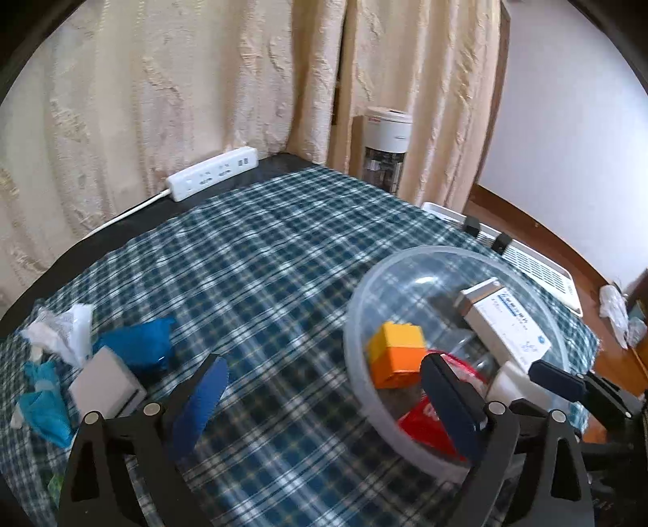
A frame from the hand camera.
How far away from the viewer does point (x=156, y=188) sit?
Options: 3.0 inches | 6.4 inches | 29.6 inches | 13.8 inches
13.8 inches

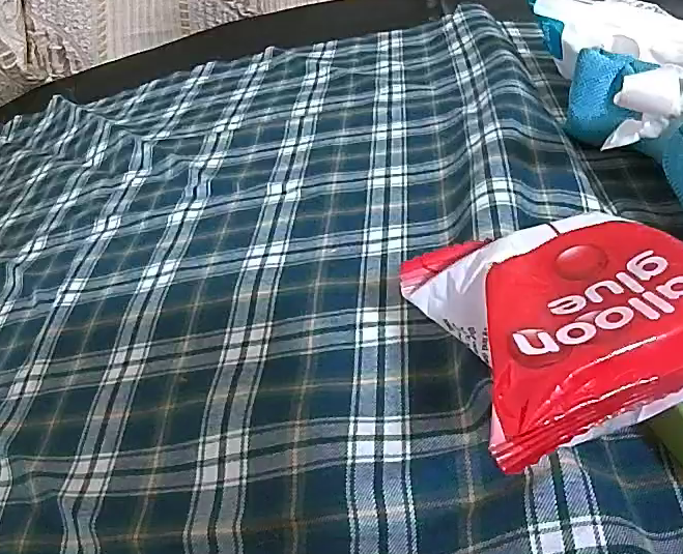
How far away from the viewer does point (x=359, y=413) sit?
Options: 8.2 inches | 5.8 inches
5.8 inches

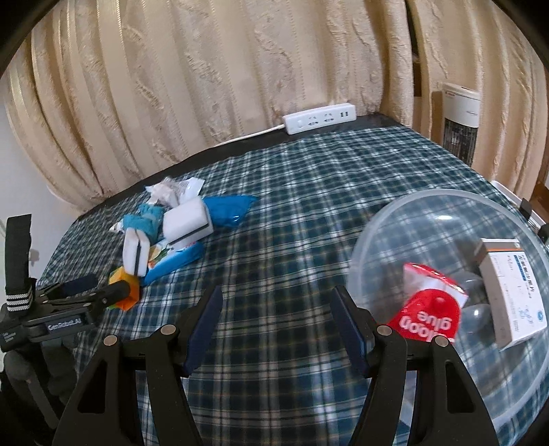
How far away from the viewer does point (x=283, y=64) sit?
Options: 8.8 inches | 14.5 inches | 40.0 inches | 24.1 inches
14.5 inches

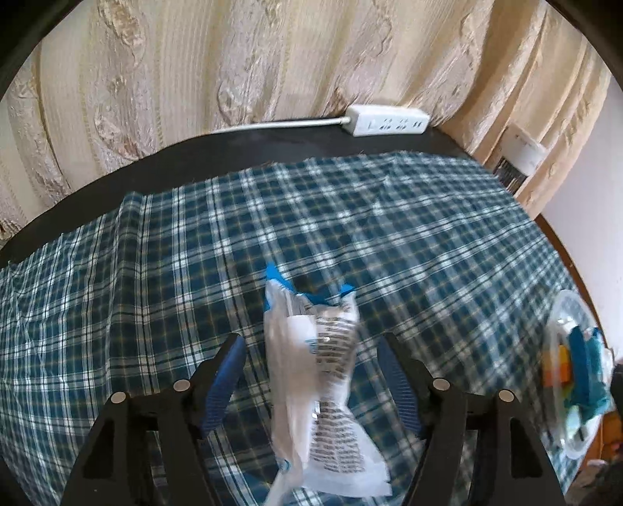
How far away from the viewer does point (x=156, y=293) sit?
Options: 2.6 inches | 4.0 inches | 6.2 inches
6.2 inches

